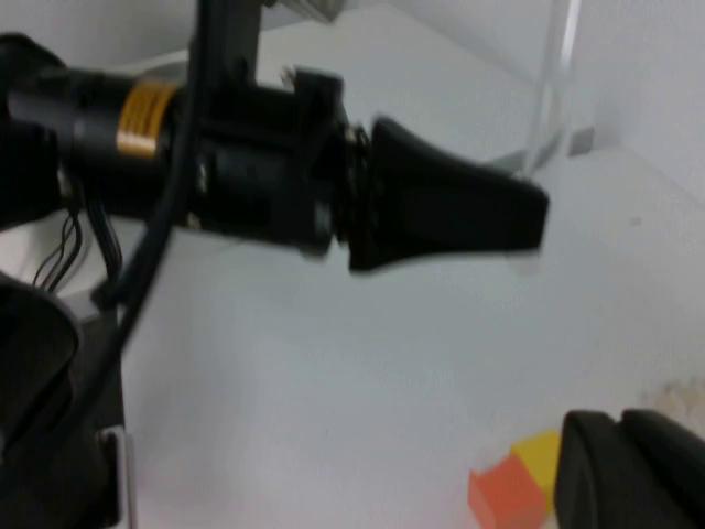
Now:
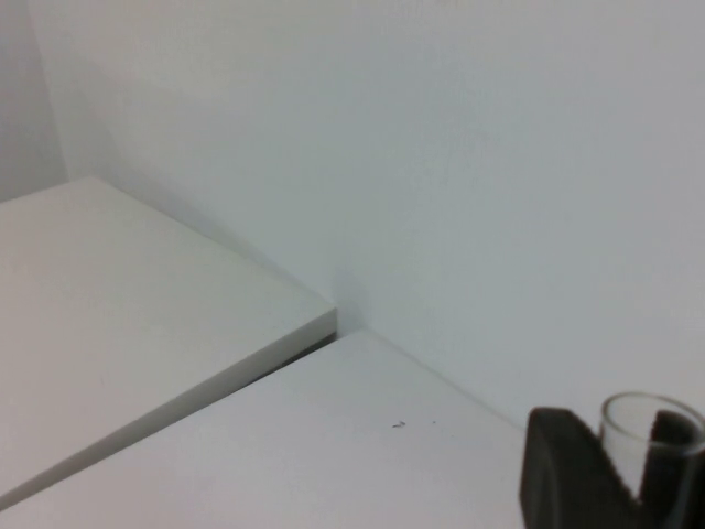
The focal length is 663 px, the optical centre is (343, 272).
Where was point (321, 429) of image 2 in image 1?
[556, 214]
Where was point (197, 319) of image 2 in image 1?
[468, 125]
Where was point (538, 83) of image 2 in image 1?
out of view
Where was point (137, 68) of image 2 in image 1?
out of view
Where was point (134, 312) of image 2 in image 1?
[419, 115]
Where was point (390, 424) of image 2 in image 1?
[618, 221]
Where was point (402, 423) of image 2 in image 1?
[629, 221]
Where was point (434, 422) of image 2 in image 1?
[658, 225]
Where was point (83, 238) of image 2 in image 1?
[383, 59]
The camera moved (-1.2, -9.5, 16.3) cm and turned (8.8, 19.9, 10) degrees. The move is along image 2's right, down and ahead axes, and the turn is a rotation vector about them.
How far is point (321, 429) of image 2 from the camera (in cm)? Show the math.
Same point in image 1: (556, 214)
Lens distortion: small
Corrected for the turn = (556, 214) rotated by (-8.8, -19.9, -10) degrees = (315, 302)
Disparity in y = 302 - 429 = -127 px
Pixels from centre = 302 - 272 = 30 px
Depth = (focal length · move down - pixels from centre · move ahead) / disparity = (663 · (-9.5) - 30 · 16.3) / (-127) = (-6298.5 - 489) / (-127) = -6787.5 / (-127) = 53.4 cm
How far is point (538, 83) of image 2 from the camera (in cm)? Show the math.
Same point in image 1: out of view, so can't triangulate
Depth ≈ 41.9 cm
